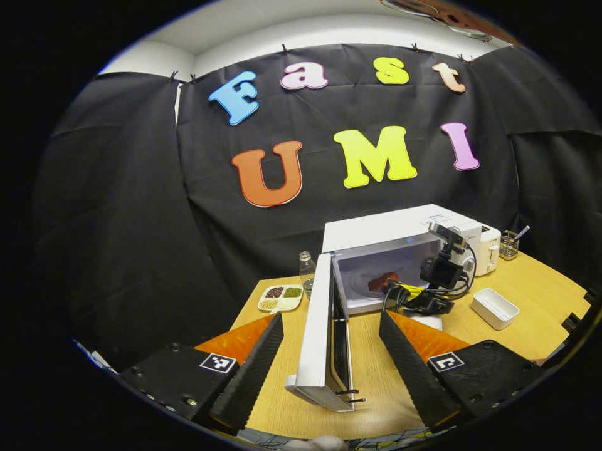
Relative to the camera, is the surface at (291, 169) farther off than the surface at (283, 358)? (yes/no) yes
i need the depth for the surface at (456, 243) Estimated at 0.268 meters.
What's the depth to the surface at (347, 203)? 0.809 meters from the camera.
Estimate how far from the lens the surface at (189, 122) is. It's about 0.747 meters away.
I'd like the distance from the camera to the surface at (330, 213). The surface at (330, 213) sits about 0.819 meters away.
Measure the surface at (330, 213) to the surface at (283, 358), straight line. Around 0.630 meters, point to point.
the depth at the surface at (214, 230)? Roughly 0.850 meters.
